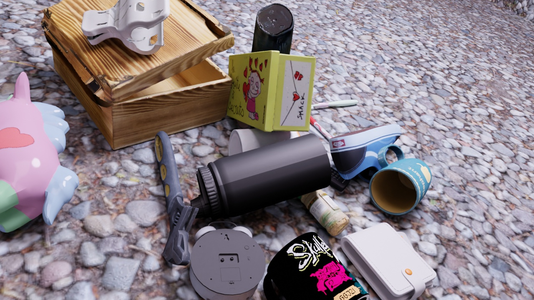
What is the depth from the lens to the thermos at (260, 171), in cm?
55.6
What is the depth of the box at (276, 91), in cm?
65.6
